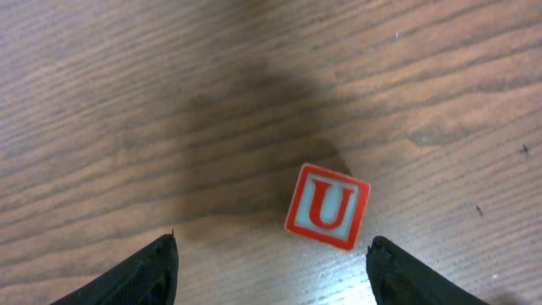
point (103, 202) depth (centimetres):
16.1
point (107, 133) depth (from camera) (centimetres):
16.6
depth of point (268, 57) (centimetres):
15.9
